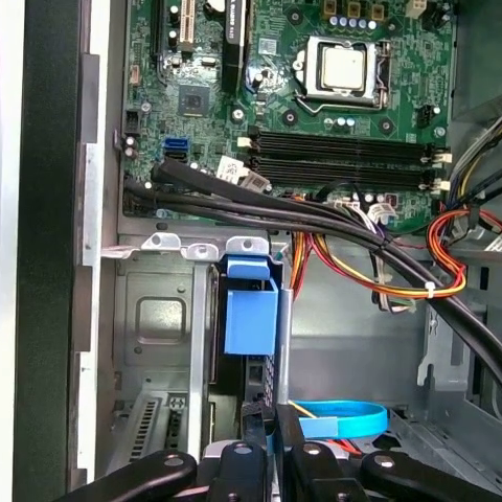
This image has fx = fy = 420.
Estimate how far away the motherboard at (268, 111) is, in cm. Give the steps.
Actual size: about 24.5 cm
Opposite edges: (125, 107), (448, 116)
Size in the image = sqrt((448 - 125)^2 + (116 - 107)^2) = 323 px
Depth = focal length * actual size / size in the image = 420 * 24.5 / 323 = 31.9 cm
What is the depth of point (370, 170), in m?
0.309
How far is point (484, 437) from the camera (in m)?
0.268
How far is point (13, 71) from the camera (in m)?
0.301
